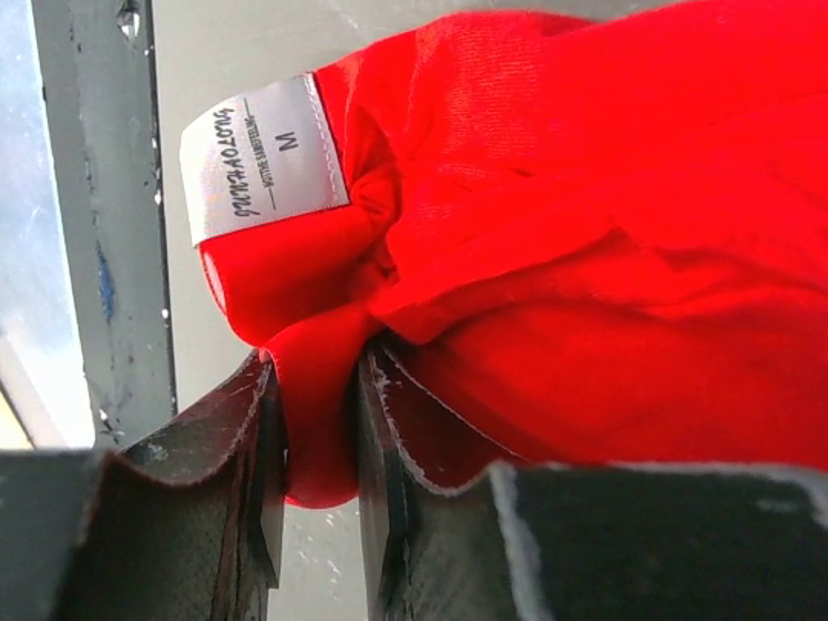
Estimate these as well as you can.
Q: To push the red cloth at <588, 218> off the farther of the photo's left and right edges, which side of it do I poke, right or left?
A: right
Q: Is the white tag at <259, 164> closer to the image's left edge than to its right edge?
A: yes
